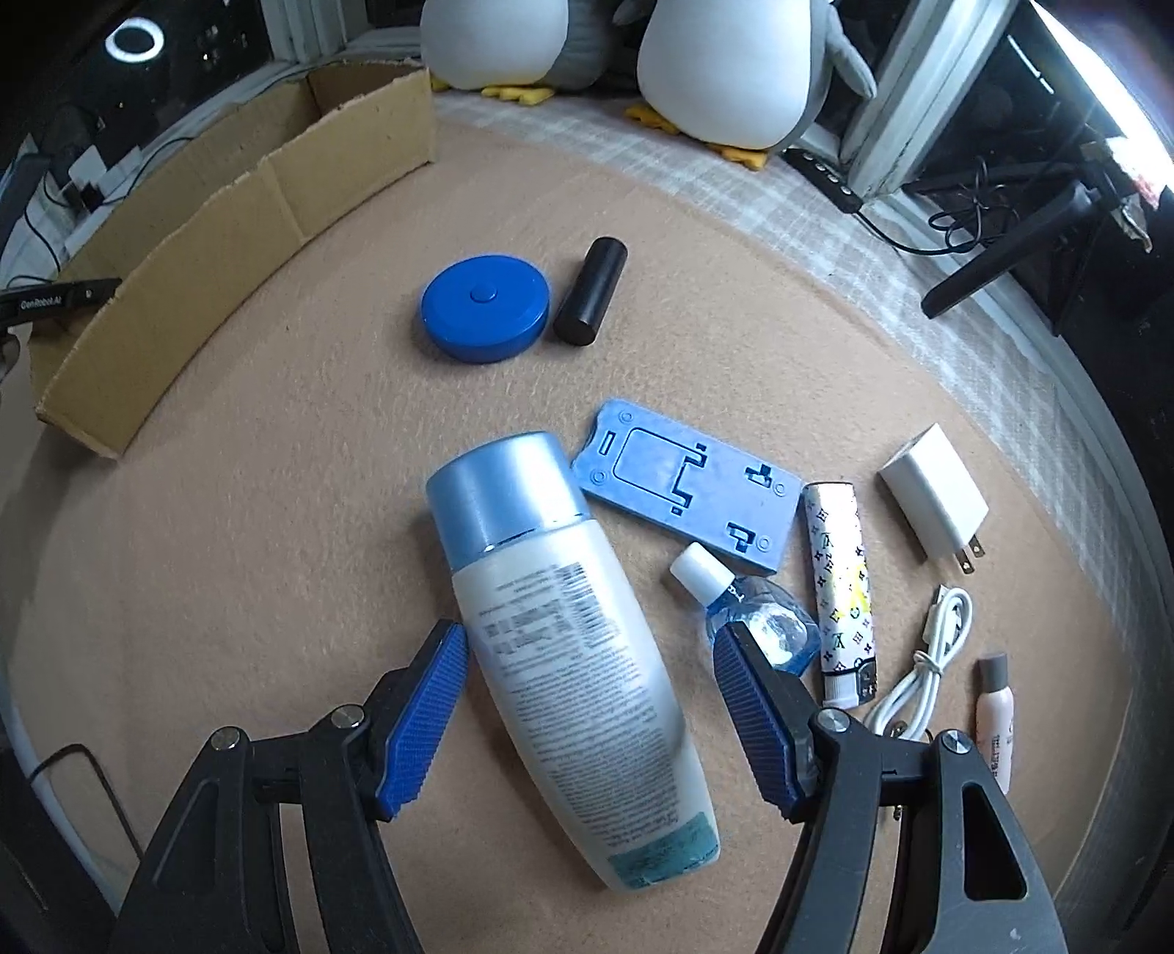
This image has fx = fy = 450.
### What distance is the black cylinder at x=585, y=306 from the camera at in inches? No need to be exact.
The distance between the lens and the black cylinder at x=585, y=306 is 6 in.

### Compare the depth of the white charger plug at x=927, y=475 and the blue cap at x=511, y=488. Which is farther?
From the camera's viewpoint, the farther of the white charger plug at x=927, y=475 and the blue cap at x=511, y=488 is the white charger plug.

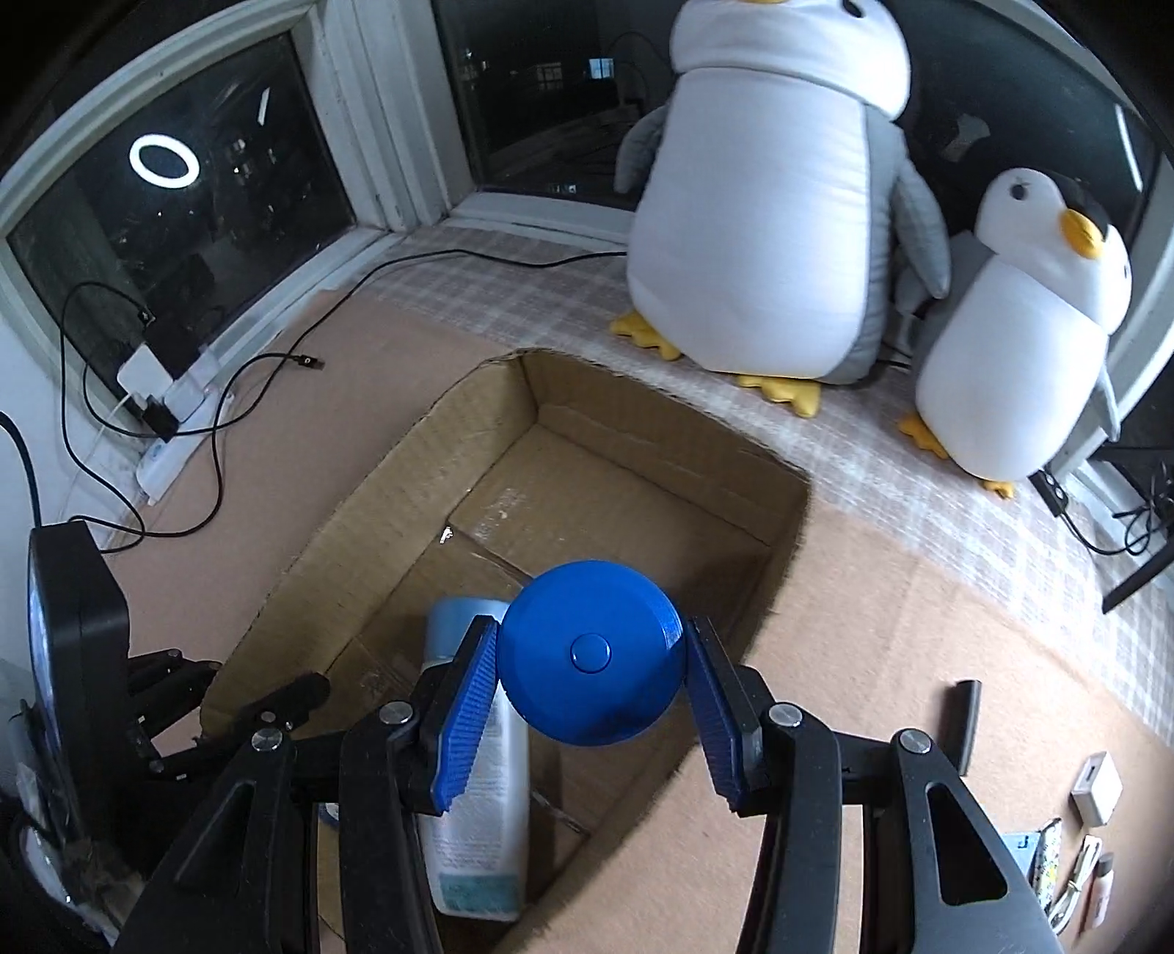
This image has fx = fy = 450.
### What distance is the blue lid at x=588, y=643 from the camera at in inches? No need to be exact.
The distance between the lens and the blue lid at x=588, y=643 is 4 in.

